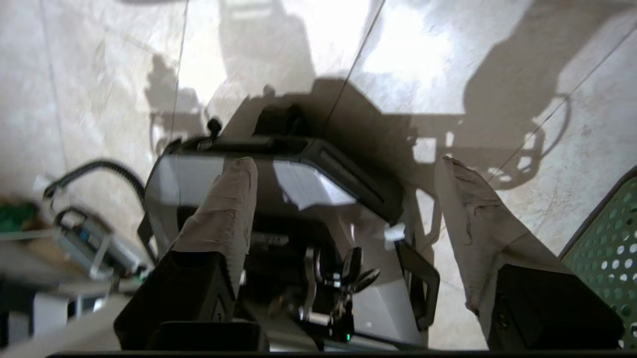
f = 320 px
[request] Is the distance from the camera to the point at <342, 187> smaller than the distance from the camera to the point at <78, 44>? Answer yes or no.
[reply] Yes.
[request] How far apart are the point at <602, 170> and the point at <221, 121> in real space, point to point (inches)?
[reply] 29.2
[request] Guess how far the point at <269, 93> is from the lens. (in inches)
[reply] 25.5
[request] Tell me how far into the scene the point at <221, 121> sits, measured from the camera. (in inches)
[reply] 28.0
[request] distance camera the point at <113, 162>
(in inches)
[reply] 34.0
